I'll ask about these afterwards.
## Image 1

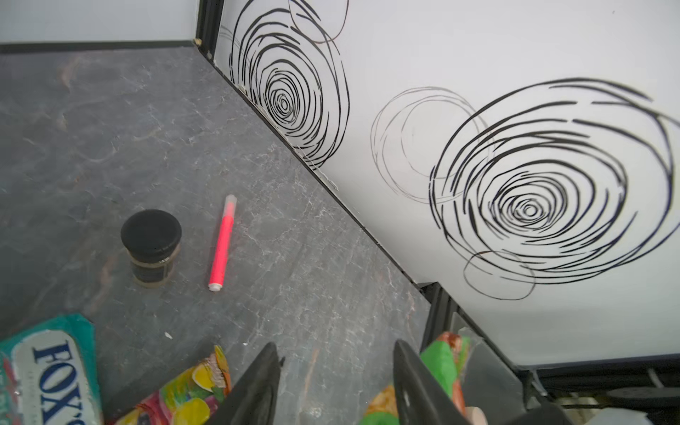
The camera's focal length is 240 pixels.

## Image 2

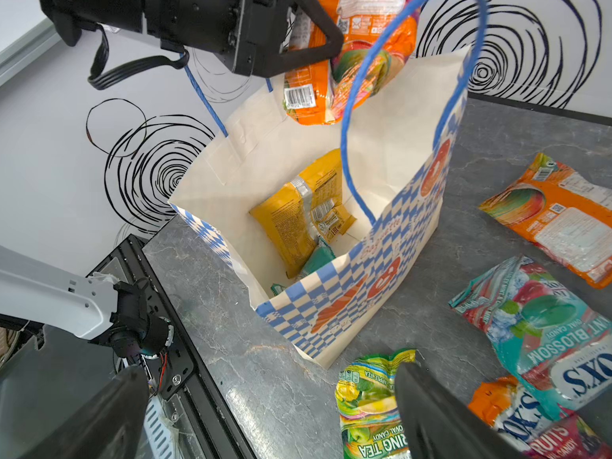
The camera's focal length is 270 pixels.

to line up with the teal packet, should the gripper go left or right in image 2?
Right.
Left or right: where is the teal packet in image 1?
Left.
